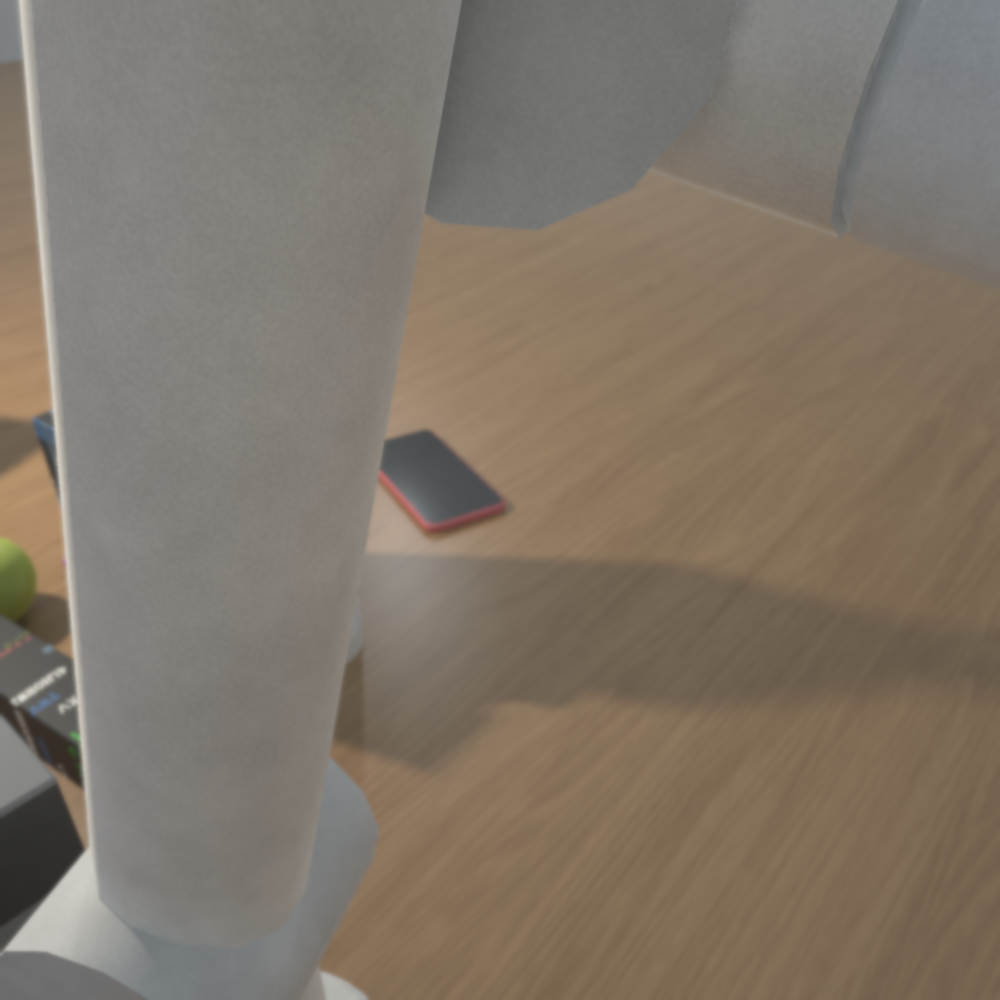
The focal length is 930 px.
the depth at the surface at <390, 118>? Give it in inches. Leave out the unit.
5.0

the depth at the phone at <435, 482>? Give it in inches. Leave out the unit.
30.5

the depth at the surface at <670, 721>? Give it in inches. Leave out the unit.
21.9

